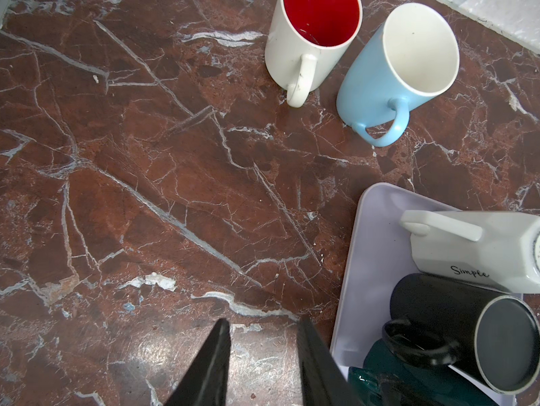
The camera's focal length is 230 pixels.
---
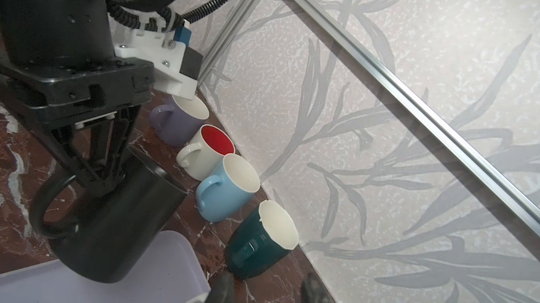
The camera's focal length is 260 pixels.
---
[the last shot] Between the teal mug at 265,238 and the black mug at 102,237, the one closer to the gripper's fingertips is the black mug.
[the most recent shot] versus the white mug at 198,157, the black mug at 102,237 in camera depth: closer
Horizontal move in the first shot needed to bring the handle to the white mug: right.
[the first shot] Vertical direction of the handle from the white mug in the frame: up
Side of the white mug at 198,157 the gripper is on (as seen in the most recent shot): right
